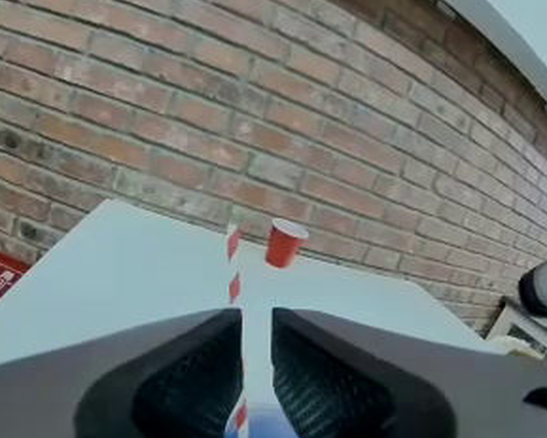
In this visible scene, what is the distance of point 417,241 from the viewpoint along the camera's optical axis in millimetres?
789

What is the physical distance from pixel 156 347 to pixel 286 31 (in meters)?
0.61

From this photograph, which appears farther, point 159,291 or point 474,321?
point 474,321

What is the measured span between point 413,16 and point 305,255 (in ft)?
2.15

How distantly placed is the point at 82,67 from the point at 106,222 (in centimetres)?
30.9

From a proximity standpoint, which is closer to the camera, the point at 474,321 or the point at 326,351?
the point at 326,351

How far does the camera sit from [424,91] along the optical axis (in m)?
0.64

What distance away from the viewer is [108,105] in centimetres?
48.0

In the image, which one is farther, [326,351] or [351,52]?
[351,52]

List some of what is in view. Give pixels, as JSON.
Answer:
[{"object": "straw", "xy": [231, 258]}]

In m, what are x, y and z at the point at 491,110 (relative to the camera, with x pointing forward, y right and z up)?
(0.712, 0.667, 0.305)

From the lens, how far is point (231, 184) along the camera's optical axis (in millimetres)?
597

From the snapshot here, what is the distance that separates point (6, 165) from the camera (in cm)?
46.6

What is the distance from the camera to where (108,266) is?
35.7cm

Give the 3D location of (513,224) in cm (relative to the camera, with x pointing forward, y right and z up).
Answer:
(91.4, 90.3, -5.1)

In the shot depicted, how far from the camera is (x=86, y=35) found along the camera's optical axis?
1.378ft

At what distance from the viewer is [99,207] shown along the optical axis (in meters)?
0.49

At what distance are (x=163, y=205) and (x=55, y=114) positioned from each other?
0.954ft
